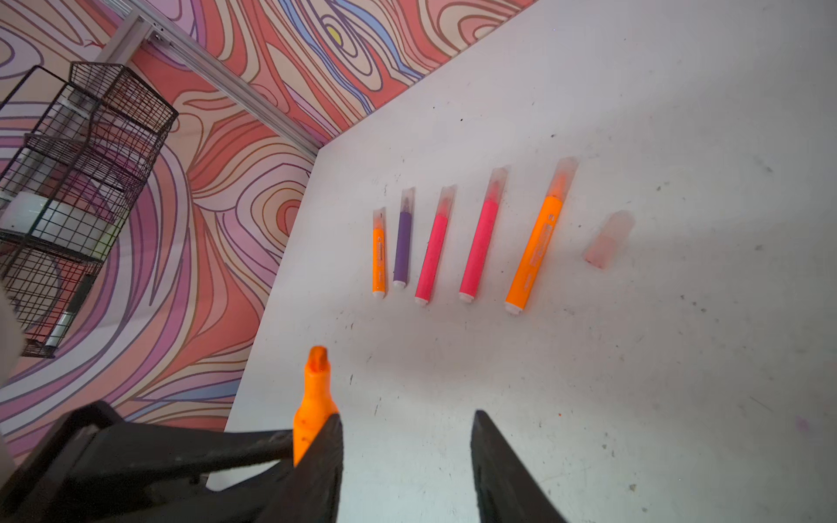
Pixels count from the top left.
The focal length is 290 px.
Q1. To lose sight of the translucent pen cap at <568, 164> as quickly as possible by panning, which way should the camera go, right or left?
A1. left

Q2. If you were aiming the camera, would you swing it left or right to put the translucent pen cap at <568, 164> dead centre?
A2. right

